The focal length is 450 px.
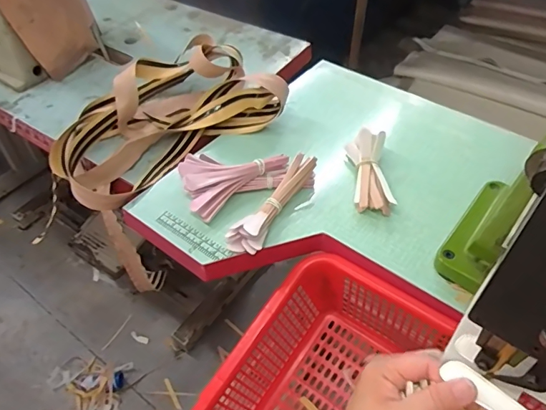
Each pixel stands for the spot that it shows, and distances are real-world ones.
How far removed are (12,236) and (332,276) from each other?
1.246 m

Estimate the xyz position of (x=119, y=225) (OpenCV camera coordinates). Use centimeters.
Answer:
(-25.9, 3.4, 75.2)

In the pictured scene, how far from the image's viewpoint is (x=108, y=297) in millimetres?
1327

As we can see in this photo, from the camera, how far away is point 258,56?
89.5 cm

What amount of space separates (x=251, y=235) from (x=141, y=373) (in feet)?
2.634

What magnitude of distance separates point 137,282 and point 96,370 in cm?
42.8

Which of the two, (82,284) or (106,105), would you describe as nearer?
(106,105)

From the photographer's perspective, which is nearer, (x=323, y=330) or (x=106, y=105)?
(x=323, y=330)

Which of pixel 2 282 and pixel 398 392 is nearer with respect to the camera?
pixel 398 392

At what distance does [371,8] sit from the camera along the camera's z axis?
1.838 meters

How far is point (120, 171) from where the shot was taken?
0.692 meters

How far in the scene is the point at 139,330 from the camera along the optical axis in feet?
4.095

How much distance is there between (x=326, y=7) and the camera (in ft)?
5.513

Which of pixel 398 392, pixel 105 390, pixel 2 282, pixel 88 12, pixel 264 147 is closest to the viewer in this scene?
pixel 398 392

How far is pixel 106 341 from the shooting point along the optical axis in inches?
48.19

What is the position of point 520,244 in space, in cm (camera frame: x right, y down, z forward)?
(12.1, 1.9, 21.8)

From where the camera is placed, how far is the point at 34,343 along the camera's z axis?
121.4 cm

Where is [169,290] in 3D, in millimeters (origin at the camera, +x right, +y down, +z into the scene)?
(-306, 253, 1319)

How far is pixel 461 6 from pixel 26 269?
1.951m

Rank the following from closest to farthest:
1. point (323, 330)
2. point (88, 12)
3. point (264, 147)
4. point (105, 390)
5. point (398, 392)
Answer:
point (398, 392) < point (323, 330) < point (264, 147) < point (88, 12) < point (105, 390)

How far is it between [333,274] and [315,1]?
4.409 ft

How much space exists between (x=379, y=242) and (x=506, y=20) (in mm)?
1712

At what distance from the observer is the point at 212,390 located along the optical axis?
540mm
